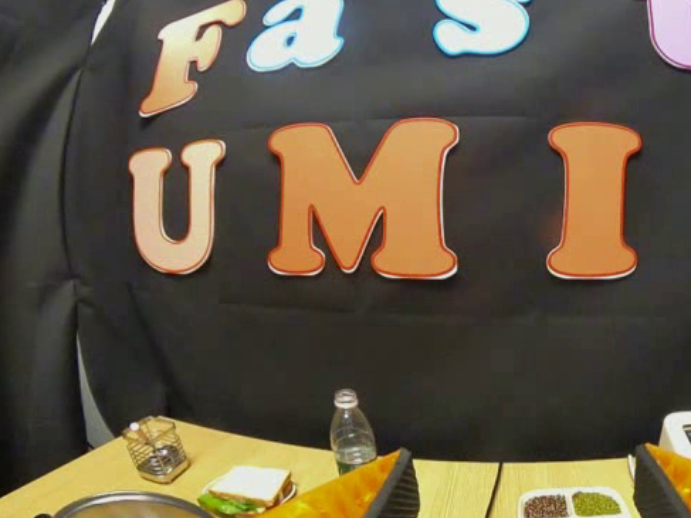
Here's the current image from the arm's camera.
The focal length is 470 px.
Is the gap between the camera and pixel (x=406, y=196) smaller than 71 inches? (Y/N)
Y
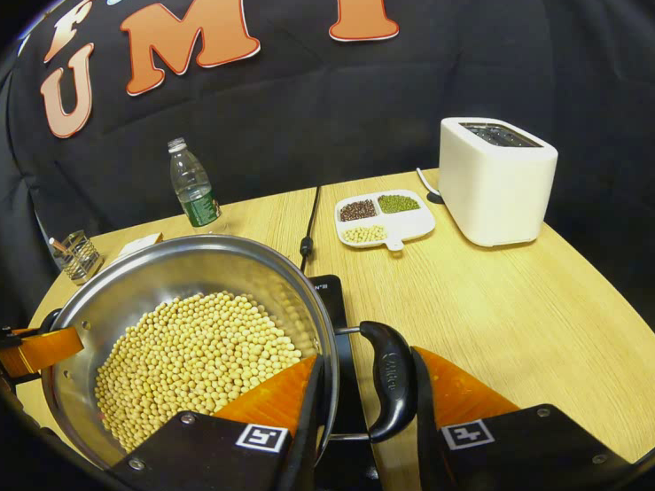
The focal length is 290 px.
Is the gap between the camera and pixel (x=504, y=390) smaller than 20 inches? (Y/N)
Y
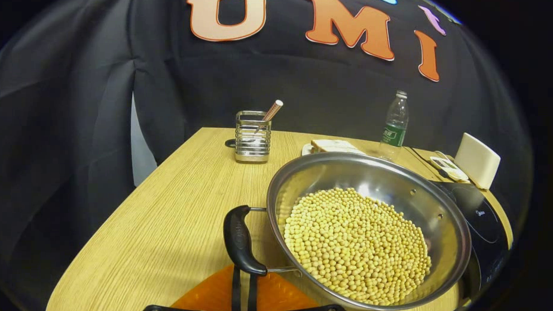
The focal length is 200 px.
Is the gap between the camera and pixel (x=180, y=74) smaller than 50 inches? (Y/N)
Y
